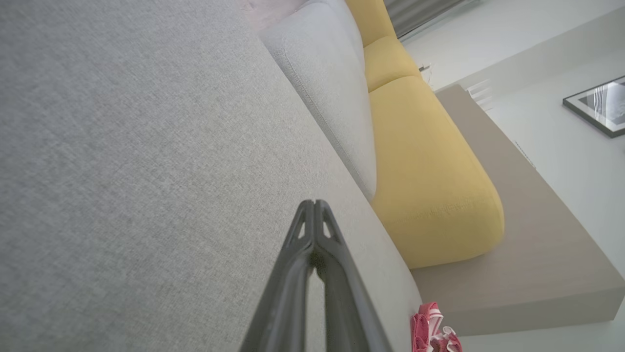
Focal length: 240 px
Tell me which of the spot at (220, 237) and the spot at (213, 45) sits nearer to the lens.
The nearer one is the spot at (220, 237).
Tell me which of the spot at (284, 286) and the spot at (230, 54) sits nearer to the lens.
The nearer one is the spot at (284, 286).
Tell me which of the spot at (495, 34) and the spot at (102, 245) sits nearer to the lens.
The nearer one is the spot at (102, 245).
